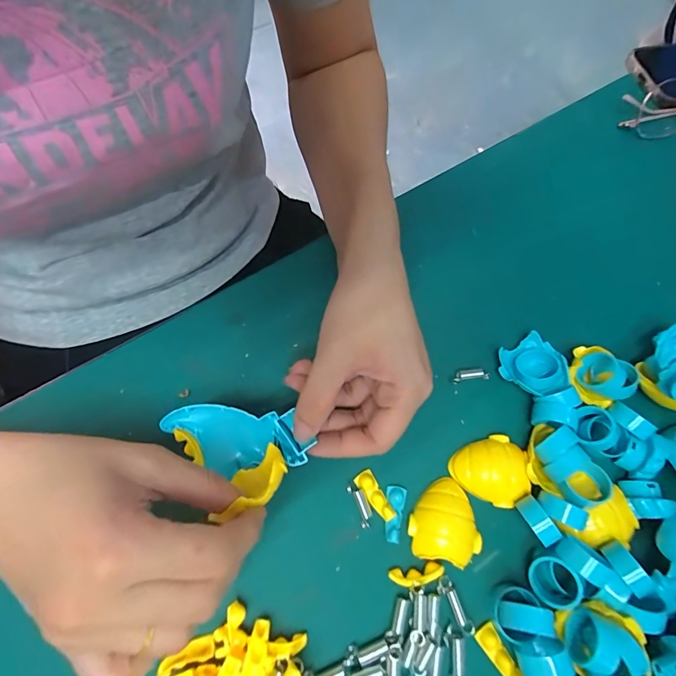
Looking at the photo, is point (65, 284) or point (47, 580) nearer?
point (47, 580)

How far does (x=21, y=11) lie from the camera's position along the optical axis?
0.14m

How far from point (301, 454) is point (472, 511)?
103mm

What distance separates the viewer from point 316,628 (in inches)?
8.09

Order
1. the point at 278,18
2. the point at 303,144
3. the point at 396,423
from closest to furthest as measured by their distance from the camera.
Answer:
the point at 396,423
the point at 278,18
the point at 303,144

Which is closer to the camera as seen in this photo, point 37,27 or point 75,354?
point 37,27

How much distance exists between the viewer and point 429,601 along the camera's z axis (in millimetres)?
209

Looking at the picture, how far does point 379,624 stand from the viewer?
207 millimetres

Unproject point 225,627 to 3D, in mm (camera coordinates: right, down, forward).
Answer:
(-56, 144, 198)

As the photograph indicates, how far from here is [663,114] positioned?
353 millimetres

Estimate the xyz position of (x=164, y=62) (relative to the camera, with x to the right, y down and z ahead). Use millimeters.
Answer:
(-75, -119, 171)

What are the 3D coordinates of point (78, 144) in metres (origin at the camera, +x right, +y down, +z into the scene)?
(-0.115, -0.085, 0.176)

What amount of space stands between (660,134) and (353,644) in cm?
45.6

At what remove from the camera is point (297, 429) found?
0.22 m

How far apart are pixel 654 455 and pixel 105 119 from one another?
0.34m

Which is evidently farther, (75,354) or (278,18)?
(75,354)

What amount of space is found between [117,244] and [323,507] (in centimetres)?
23.2

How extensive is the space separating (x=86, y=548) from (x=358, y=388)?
147 millimetres

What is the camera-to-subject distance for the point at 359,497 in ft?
0.74

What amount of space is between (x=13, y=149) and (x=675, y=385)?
34.5 cm

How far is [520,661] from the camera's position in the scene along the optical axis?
0.645 ft

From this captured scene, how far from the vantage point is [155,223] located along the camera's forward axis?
281 mm

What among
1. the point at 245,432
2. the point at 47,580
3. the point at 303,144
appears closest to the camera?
the point at 47,580
